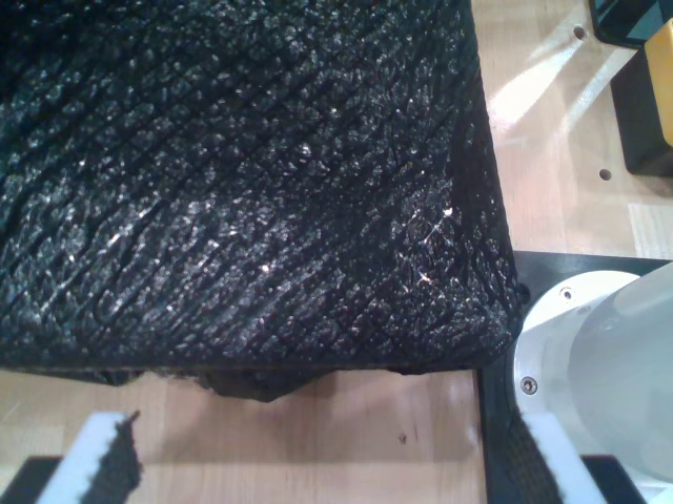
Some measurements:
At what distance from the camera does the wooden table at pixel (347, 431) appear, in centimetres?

I'd say 30.5 cm.

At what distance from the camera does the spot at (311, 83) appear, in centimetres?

I'd say 25.2 cm.

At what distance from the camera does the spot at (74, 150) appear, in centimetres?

I'd say 22.1 cm.

